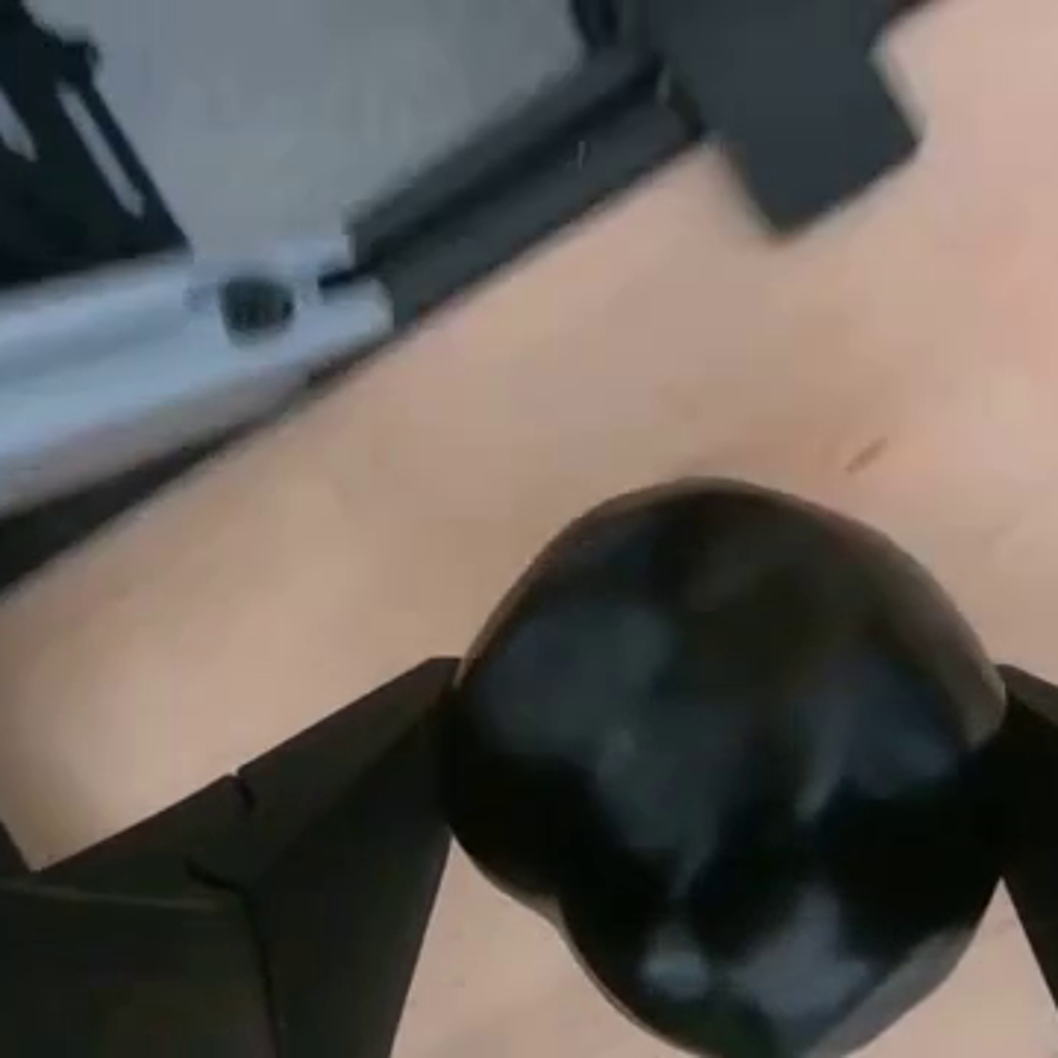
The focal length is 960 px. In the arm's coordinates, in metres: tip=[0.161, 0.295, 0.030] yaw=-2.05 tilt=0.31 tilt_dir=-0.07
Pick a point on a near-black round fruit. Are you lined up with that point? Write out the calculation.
Near-black round fruit: at (724, 747)
Going straight down, the gripper lands at: (735, 697)
Offset right in the picture ≈ 0.000 m
Offset up in the picture ≈ 0.003 m
Picture right, in the arm's axes = (cos(yaw), sin(yaw)) = (cos(-2.05), sin(-2.05)) = (-0.461, -0.887)
Picture up, in the arm's axes = (-sin(yaw), cos(yaw)) = (0.887, -0.461)
Move = offset right * picture right + offset up * picture up = 0.000 * (-0.461, -0.887) + 0.003 * (0.887, -0.461) = (0.003, -0.001) m
Target = tip + move = (0.161, 0.295) + (0.003, -0.001) = (0.164, 0.294) m
Distance to move = sqrt(0.003^2 + (-0.001)^2) = 0.003 m
Lined up (within 0.02 m)? 0.003 < 0.02, so yes
